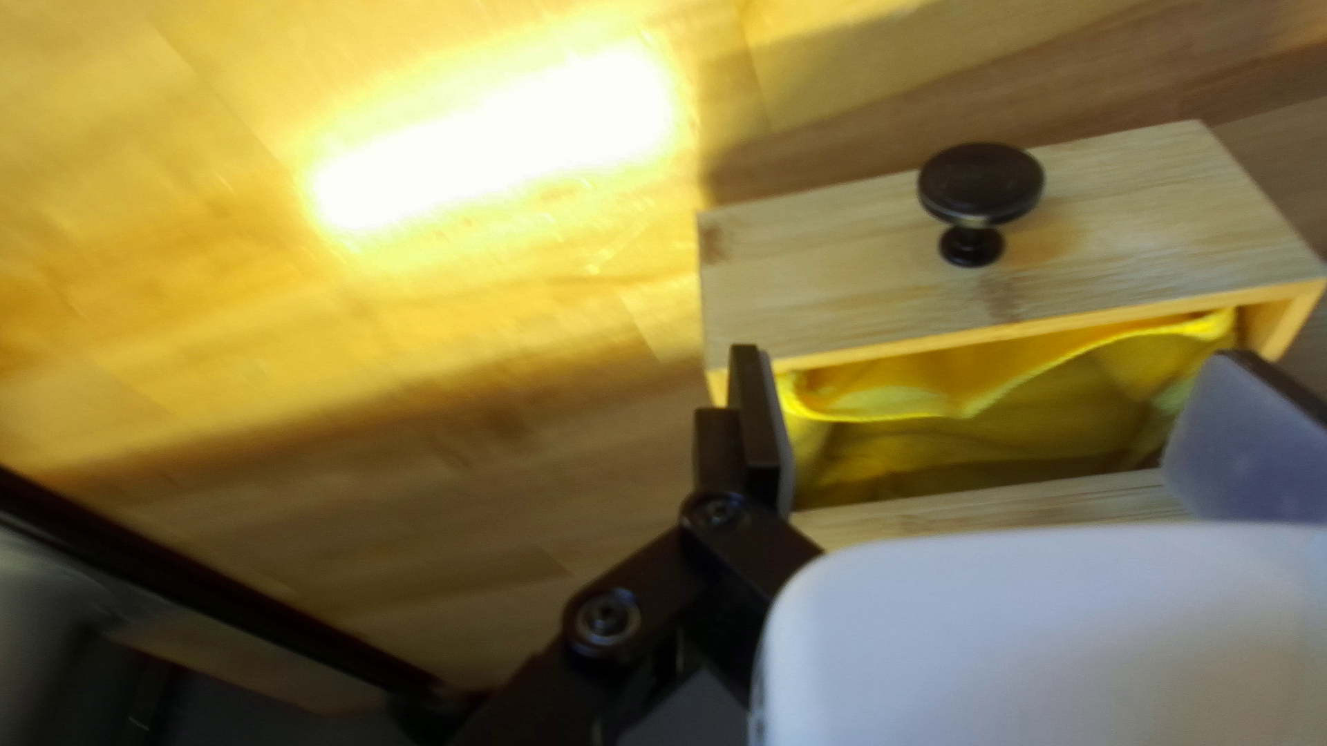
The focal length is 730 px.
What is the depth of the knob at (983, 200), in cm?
17.9
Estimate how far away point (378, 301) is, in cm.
28.8
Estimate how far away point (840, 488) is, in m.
0.274
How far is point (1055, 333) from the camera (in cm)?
20.1
